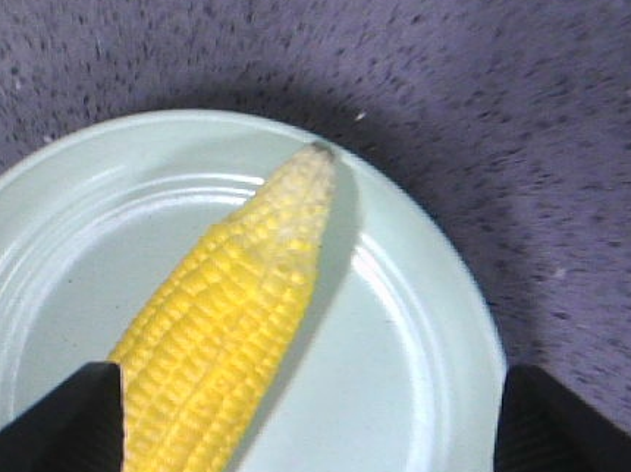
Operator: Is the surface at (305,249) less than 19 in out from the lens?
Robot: yes
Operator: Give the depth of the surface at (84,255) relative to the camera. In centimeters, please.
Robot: 23.7 cm
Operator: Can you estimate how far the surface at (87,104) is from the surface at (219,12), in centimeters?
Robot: 5.6 cm
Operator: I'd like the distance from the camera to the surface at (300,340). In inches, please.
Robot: 8.9 in
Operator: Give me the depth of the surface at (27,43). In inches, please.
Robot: 10.0 in
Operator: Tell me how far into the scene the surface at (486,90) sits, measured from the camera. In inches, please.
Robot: 9.1 in
